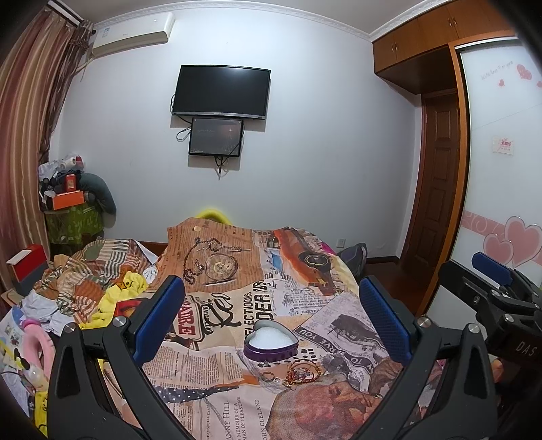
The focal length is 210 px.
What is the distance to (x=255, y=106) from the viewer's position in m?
1.427

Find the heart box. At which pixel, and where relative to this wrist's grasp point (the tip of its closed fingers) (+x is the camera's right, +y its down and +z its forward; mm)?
(271, 342), offset (-1, 201, 214)

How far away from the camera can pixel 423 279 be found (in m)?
1.655

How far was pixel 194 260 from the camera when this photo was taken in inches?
29.46

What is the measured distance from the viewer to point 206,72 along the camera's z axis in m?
1.270

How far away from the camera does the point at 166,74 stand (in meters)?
1.254

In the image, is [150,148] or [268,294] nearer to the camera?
[268,294]

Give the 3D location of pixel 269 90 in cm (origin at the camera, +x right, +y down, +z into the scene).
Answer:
(-1.9, -100.7, 142.1)

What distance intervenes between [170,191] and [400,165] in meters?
2.250

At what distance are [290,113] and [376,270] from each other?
1.781m

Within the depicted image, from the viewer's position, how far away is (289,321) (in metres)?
0.450

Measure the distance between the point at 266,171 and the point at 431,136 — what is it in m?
1.797

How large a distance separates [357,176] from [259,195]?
3.070 ft

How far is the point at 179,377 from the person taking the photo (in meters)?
0.245

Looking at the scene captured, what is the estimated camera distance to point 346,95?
1.586m

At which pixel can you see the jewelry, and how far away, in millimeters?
(301, 370), 285 millimeters

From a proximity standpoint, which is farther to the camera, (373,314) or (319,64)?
(319,64)

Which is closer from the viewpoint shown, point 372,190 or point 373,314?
point 373,314

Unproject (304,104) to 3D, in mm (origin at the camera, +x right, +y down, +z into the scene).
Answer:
(275, -952, 1548)
